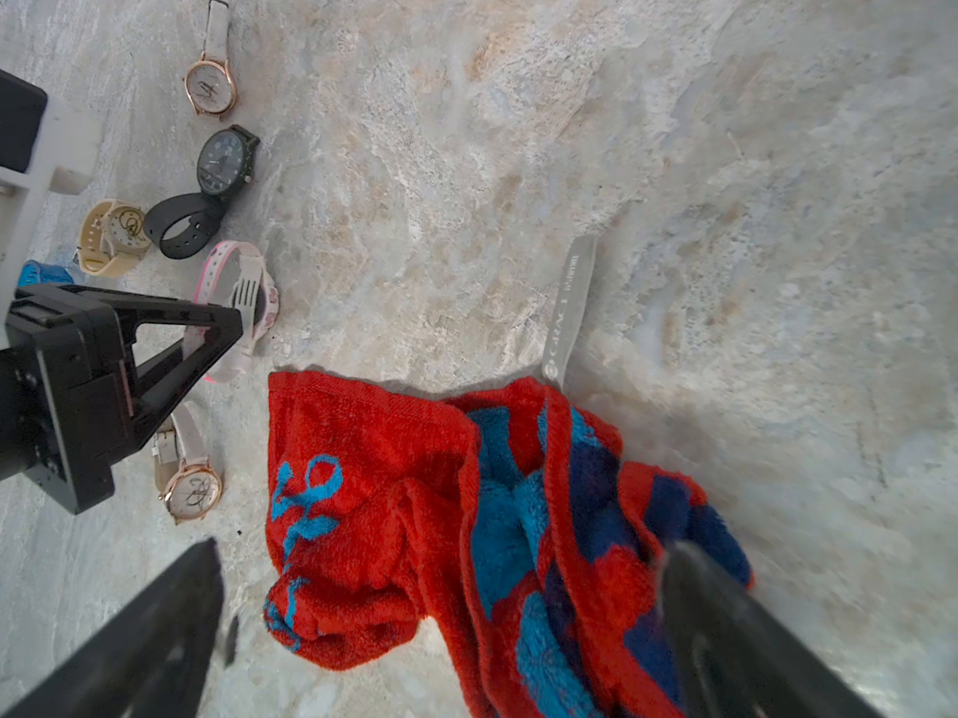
Would the dial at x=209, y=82 survive a crop that discards everything to the left of the gripper?
1. no 2. yes
1
Starting from the centre of the picture, which direction leads away from the dial, right or left?
1. left 2. right
2
